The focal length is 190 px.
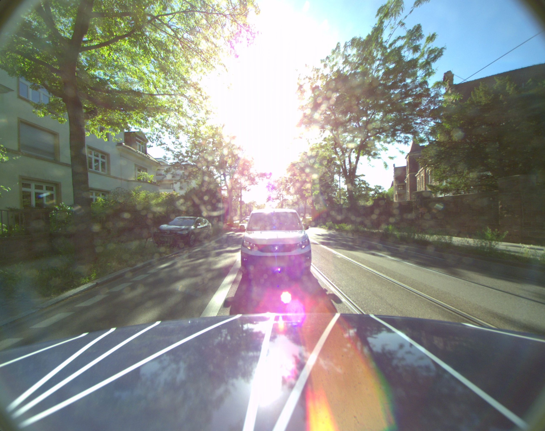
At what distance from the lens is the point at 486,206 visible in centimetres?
894

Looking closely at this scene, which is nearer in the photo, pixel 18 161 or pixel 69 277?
pixel 69 277

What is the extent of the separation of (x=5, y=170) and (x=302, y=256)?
1578cm

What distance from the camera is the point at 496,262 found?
5.84 meters

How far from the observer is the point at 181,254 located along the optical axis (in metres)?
9.14

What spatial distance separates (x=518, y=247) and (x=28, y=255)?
1842 centimetres

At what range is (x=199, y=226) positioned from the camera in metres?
11.1

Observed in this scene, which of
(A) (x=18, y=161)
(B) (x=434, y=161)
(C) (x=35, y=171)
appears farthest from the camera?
(B) (x=434, y=161)

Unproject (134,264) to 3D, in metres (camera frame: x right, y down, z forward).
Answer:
(-4.64, 1.55, 6.37)

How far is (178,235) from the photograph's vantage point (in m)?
9.60

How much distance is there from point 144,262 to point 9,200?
394 inches

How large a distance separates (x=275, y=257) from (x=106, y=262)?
532cm

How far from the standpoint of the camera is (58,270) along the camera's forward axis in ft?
17.2

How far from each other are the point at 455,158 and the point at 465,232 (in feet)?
20.1

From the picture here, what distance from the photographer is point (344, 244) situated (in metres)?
10.8

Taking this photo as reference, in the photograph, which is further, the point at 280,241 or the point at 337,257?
the point at 337,257

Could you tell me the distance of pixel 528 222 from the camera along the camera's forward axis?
7.57 metres

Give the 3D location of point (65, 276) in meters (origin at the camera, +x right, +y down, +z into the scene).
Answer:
(-5.35, 1.51, 4.92)

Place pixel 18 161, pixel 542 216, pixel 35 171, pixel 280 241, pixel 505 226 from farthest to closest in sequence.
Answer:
1. pixel 35 171
2. pixel 18 161
3. pixel 505 226
4. pixel 542 216
5. pixel 280 241

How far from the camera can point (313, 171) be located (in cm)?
2454

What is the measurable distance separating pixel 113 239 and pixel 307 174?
2266 cm

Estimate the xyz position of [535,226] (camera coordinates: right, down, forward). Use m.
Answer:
(10.03, 0.35, 7.34)

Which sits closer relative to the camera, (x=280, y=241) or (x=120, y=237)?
(x=280, y=241)
